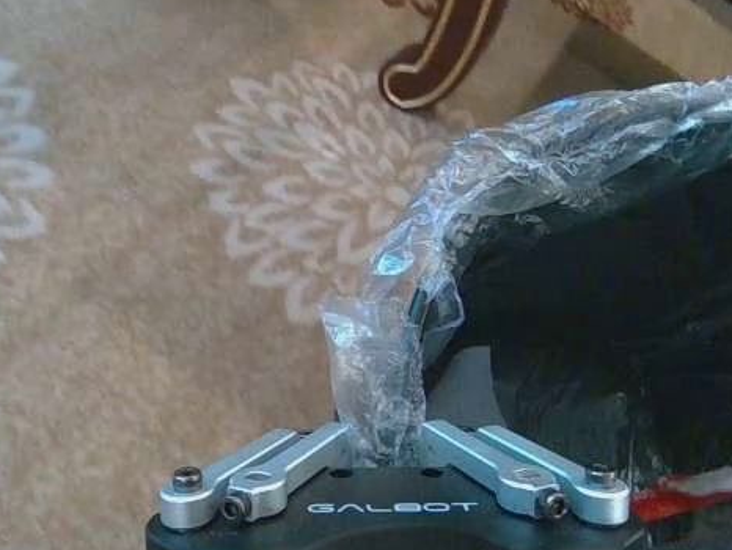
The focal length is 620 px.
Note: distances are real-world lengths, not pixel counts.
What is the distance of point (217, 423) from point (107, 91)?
1.214 ft

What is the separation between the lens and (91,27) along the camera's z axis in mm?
670

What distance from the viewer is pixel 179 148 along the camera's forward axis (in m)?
0.624

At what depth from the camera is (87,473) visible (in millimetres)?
424

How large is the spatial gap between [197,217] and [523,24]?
75.9cm

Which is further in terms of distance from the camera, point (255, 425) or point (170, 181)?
point (170, 181)

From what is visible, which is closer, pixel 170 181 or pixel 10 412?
pixel 10 412

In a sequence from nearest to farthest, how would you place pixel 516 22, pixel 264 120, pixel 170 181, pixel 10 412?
pixel 10 412 → pixel 170 181 → pixel 264 120 → pixel 516 22

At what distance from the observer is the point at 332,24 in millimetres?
854

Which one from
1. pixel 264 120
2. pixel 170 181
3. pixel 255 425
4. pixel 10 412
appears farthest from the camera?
pixel 264 120

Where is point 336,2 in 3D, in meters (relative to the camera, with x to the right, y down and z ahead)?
(-0.042, -0.394, 0.892)

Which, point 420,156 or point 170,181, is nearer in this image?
point 170,181

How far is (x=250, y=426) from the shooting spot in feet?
1.610

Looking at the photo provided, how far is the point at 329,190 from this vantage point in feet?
2.202

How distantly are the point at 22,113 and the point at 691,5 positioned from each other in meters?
1.507

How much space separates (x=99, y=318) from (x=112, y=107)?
0.807ft

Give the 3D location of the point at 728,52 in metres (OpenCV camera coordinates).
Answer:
(0.804, -0.494, 1.398)

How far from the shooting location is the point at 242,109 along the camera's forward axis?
2.264 ft

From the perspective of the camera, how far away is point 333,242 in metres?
0.633

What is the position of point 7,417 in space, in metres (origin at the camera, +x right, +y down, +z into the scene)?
(-0.252, 0.100, 0.424)

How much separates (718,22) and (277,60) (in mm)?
1242

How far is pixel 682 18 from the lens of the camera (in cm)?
141.2

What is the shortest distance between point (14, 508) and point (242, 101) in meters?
0.472
